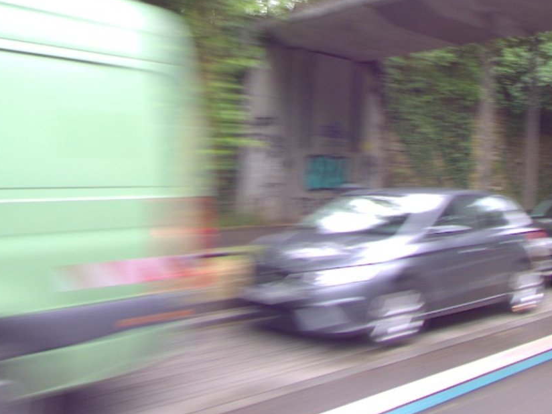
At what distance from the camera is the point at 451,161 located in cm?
2299

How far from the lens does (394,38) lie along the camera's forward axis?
16049 millimetres

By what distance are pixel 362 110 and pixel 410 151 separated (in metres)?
3.60

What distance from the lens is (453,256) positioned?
6.71m

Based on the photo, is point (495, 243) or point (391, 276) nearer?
point (391, 276)

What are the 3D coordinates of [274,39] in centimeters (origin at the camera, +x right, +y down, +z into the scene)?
(-2, -401, 1636)

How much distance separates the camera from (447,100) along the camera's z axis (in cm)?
2309

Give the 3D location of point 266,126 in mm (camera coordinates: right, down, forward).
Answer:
(-232, -1911, 16325)

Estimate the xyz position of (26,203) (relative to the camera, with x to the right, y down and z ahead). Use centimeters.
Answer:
(-131, -2, 342)

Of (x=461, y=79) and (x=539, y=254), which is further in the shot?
(x=461, y=79)

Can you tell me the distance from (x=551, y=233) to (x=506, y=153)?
662 inches

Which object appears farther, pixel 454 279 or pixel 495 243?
pixel 495 243

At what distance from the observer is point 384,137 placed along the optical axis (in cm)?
1964

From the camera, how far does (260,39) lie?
1593 cm

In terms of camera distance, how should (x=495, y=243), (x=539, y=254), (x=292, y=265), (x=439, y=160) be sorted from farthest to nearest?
(x=439, y=160) > (x=539, y=254) > (x=495, y=243) > (x=292, y=265)

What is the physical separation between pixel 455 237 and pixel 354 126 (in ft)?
38.6

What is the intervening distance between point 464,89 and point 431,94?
66.0 inches

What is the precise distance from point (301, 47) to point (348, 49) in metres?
1.45

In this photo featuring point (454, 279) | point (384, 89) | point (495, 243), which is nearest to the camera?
point (454, 279)

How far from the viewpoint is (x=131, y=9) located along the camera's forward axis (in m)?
4.05

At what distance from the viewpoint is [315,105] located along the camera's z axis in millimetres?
17147

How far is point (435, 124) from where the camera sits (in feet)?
73.8

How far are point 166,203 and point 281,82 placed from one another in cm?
1292
